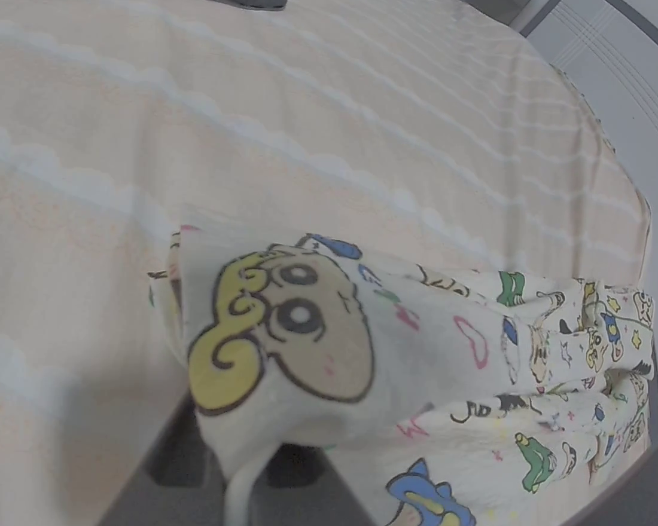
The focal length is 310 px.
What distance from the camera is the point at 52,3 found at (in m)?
0.11

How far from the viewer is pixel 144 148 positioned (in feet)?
0.39

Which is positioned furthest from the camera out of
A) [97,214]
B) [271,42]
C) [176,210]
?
[271,42]

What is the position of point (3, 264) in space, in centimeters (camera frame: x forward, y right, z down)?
(7.3, -11.5, 0.7)

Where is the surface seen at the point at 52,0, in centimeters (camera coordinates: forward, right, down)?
(10.6, -17.9, -17.9)

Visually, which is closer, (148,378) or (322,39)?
(148,378)

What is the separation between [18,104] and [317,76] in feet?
0.68

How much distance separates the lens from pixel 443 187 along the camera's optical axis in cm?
24.8

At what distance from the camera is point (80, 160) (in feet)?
0.33

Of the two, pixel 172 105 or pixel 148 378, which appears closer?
pixel 148 378

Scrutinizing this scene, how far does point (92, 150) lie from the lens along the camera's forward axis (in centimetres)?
10.4

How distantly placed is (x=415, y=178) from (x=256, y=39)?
162mm

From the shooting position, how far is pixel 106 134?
0.11 m

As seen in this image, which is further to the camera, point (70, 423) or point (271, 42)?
point (271, 42)

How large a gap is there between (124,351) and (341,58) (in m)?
0.28

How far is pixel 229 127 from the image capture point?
0.15 meters

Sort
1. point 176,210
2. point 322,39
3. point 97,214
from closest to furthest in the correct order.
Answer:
1. point 97,214
2. point 176,210
3. point 322,39

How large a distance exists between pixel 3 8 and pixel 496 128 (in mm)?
543

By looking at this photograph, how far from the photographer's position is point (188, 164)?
5.14 inches

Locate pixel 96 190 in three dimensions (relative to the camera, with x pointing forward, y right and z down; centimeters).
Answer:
(10.1, -9.5, -2.8)

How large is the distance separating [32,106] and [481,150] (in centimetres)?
39.6

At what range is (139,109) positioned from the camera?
4.85 inches

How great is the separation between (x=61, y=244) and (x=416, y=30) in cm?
57.4
